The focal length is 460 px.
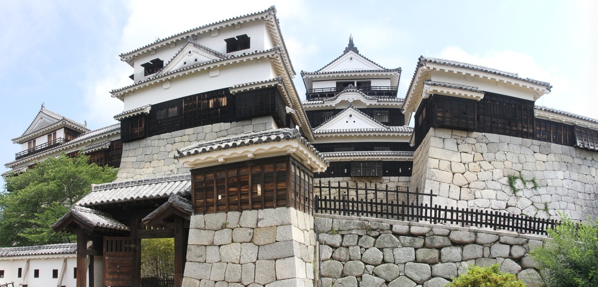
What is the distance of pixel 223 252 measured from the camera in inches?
412

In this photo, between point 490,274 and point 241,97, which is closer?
point 490,274

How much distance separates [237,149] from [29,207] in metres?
17.9

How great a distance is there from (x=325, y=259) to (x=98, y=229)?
21.1 ft

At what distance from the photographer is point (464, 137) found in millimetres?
18609

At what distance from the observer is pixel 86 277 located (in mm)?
13227

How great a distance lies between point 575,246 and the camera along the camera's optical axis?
1076 cm

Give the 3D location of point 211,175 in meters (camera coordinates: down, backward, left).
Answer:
(0.77, -11.10, 2.10)

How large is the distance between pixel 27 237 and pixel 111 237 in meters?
9.72

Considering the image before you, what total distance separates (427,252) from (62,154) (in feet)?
71.8

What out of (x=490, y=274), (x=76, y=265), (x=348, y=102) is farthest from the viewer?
(x=348, y=102)

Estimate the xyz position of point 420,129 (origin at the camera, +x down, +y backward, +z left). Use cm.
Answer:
(-64, -2122, -557)

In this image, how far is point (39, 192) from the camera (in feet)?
74.7

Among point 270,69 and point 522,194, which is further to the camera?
point 270,69

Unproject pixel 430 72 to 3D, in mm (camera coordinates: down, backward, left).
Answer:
(-2907, -19016, -5409)

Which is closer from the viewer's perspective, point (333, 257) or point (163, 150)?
point (333, 257)

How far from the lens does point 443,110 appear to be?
18.4 meters

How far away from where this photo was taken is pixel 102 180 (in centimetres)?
2391

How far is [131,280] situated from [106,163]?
17.3 m

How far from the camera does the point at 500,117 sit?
62.3 ft

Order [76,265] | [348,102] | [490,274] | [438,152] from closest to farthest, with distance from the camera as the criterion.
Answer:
[490,274]
[76,265]
[438,152]
[348,102]

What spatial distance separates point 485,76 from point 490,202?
5014 millimetres

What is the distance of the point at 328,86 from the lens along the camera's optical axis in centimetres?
3797
